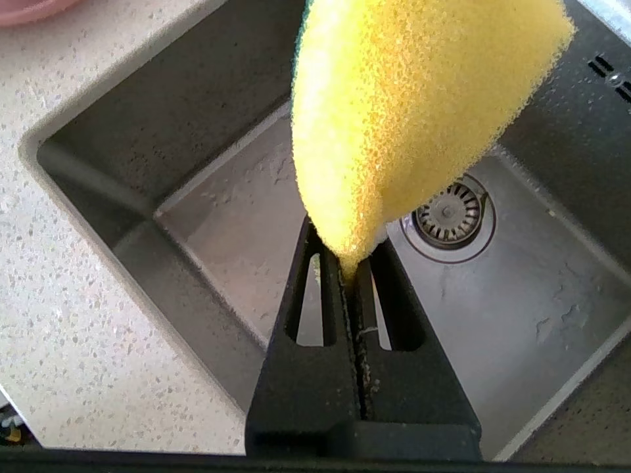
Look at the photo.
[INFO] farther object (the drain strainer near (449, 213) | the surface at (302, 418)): The drain strainer near (449, 213).
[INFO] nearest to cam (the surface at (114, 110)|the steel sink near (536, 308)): The surface at (114, 110).
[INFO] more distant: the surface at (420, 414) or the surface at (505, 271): The surface at (505, 271).
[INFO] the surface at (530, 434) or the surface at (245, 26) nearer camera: The surface at (245, 26).
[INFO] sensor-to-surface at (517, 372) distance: 0.49 m.
